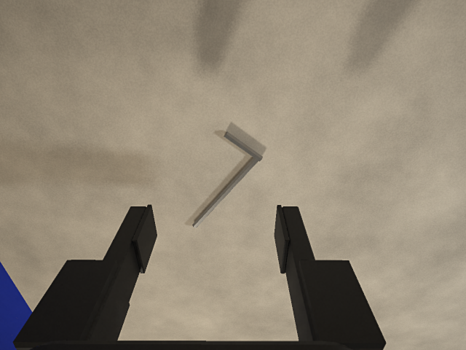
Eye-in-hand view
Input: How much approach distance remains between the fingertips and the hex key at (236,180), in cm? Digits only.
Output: 3.8
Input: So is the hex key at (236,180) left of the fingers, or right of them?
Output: right
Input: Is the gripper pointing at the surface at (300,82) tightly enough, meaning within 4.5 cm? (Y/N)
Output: N
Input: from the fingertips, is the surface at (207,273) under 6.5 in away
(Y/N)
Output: Y
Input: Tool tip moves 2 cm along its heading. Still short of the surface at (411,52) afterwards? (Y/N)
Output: Y
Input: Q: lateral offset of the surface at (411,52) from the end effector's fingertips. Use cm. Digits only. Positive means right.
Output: 9.9
